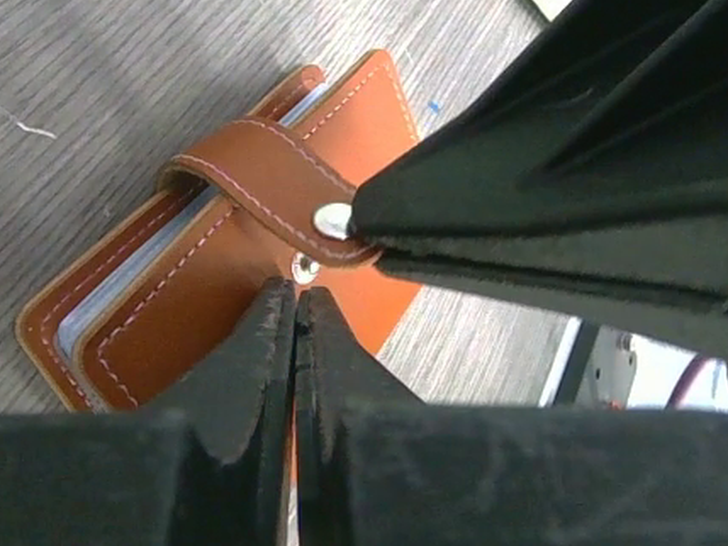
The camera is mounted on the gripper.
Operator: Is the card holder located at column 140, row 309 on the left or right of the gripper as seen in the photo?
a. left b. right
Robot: a.
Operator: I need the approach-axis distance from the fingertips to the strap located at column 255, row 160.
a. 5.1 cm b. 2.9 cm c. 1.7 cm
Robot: c.
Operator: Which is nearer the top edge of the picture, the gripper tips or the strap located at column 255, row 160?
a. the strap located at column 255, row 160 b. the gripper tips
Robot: a.
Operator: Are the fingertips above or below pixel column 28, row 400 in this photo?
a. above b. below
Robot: a.
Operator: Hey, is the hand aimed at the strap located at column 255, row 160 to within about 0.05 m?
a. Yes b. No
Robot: a.
